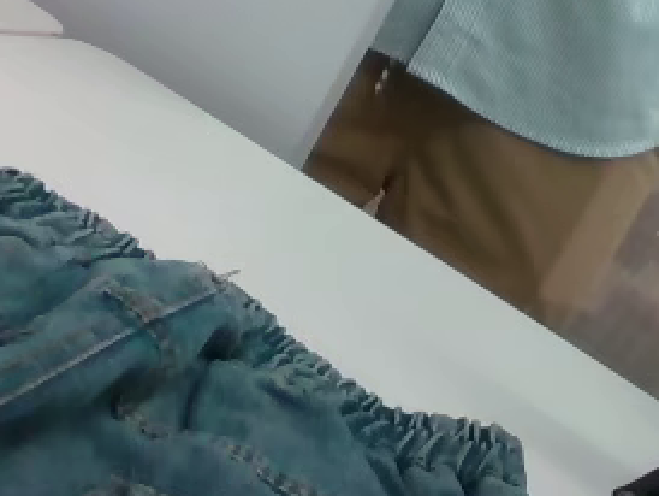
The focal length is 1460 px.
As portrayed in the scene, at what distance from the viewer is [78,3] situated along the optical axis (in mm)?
929

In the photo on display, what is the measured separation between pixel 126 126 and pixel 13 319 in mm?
300

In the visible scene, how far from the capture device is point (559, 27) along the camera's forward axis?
3.348ft

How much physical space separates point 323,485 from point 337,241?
313 millimetres

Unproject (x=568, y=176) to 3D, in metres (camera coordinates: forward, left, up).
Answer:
(1.107, -0.182, 0.054)

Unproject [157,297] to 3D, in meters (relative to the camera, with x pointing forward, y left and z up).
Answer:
(0.469, 0.053, -0.015)

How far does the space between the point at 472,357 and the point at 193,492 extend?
0.293 meters

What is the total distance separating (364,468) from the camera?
48.7 centimetres

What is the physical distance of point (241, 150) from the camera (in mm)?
834

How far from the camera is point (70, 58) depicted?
2.720 ft

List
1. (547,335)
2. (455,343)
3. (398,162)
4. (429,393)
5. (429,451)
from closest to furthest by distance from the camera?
(429,451) < (429,393) < (455,343) < (547,335) < (398,162)

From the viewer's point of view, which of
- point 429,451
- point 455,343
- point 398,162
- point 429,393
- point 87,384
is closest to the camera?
point 87,384

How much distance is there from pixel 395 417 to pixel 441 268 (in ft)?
0.969

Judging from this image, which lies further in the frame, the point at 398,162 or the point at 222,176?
the point at 398,162

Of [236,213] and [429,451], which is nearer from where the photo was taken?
[429,451]

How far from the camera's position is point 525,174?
1.103 metres

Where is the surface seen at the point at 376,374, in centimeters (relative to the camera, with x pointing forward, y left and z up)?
(62.1, -2.0, -5.3)

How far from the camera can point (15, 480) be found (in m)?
0.402

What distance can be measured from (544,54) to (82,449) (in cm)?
66.5

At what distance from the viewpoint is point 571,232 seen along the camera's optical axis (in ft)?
3.712

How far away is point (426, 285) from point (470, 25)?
313 millimetres

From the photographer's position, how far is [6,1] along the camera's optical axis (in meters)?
0.867

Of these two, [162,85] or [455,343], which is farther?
[162,85]
